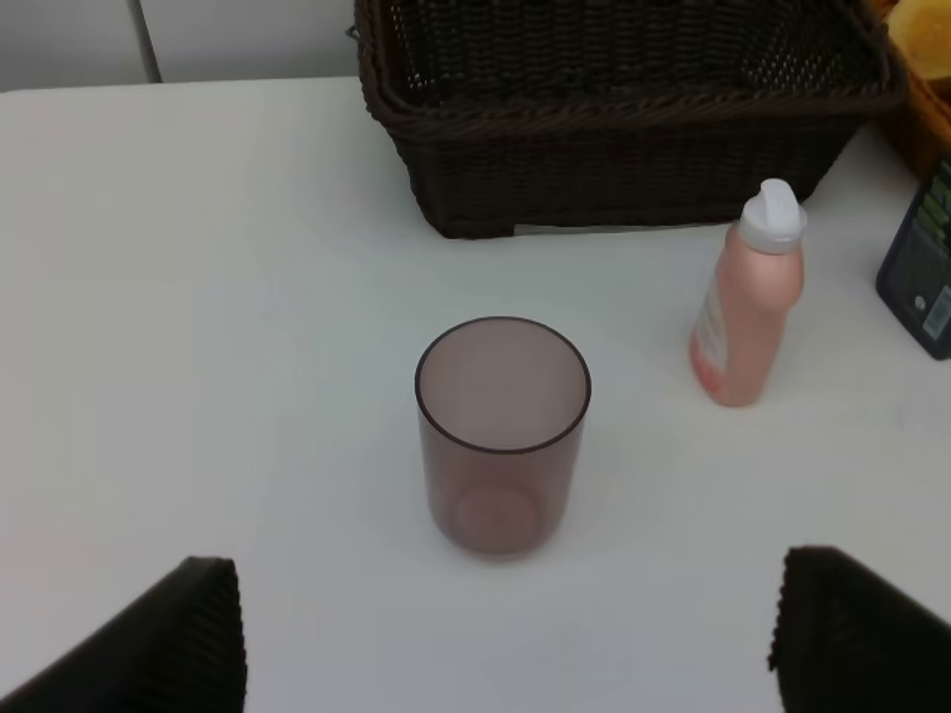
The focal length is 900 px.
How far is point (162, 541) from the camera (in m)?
0.414
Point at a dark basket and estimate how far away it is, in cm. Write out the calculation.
Pixel: (529, 112)
Edge pixels: (378, 118), (864, 118)
Apparent span = 864 - 378 = 486 px
Physical span ≈ 26.0 cm
Distance = focal length * physical span / apparent span = 900 * 26.0 / 486 = 48.1 cm
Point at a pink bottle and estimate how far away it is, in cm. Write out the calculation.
Pixel: (758, 281)
Edge pixels: (714, 279), (791, 306)
Apparent span = sqrt((791 - 714)^2 + (306 - 279)^2) = 82 px
Physical span ≈ 4.0 cm
Distance = focal length * physical span / apparent span = 900 * 4.0 / 82 = 43.9 cm
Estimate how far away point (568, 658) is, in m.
0.383
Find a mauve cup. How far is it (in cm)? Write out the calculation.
Pixel: (502, 385)
Edge pixels: (502, 318), (502, 554)
Apparent span = 554 - 318 = 236 px
Physical span ≈ 10.5 cm
Distance = focal length * physical span / apparent span = 900 * 10.5 / 236 = 40.0 cm
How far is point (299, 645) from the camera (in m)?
0.384
